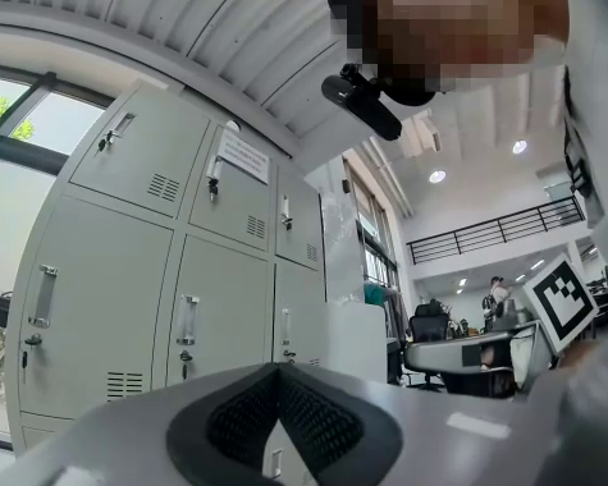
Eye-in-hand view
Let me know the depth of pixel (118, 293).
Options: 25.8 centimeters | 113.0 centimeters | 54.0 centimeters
25.8 centimeters
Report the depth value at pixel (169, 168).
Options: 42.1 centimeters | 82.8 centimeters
42.1 centimeters
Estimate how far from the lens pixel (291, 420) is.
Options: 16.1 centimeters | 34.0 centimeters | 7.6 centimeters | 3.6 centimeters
7.6 centimeters
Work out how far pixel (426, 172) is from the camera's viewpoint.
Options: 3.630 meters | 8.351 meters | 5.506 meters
5.506 meters
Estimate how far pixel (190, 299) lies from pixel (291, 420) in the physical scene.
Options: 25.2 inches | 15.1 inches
15.1 inches
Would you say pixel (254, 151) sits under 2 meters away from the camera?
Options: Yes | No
Yes
